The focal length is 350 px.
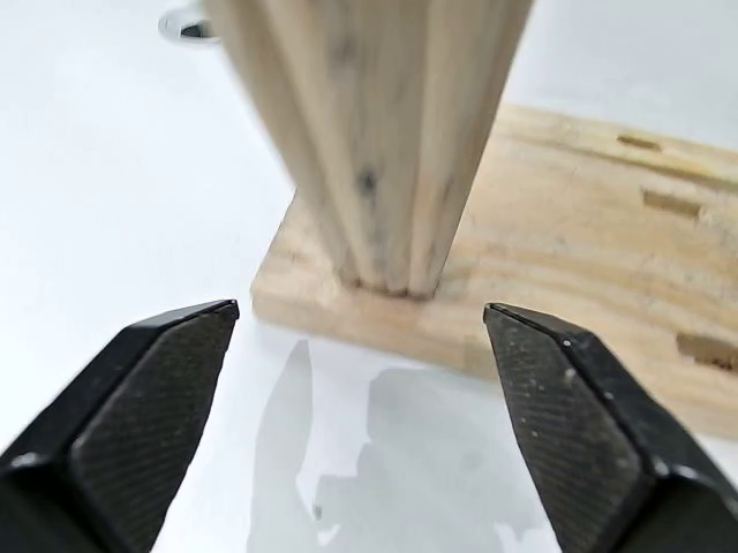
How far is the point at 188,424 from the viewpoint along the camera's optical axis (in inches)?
2.96

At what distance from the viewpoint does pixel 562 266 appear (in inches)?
5.74

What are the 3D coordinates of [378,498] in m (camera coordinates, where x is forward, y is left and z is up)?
(0.121, -0.003, -0.070)

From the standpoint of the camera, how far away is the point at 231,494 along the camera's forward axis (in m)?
0.12

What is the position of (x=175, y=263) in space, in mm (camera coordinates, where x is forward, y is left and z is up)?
(158, 87, 15)

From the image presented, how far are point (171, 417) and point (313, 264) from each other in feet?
0.27

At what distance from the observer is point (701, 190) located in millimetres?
176

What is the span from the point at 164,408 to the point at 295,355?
7.4 centimetres

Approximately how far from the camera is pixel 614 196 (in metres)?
0.17

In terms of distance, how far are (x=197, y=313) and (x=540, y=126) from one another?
7.92 inches

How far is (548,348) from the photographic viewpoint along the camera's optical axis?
70 mm

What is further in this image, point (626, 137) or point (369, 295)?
point (626, 137)

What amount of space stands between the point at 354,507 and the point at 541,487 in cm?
7.1

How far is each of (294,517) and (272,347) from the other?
0.06m

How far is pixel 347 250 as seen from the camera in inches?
4.31

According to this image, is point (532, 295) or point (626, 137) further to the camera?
point (626, 137)

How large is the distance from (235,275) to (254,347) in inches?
1.45

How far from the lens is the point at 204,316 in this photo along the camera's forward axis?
0.273ft

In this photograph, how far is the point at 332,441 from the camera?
127mm

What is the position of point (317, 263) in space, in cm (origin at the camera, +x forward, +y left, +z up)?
(14.0, 2.1, 1.3)
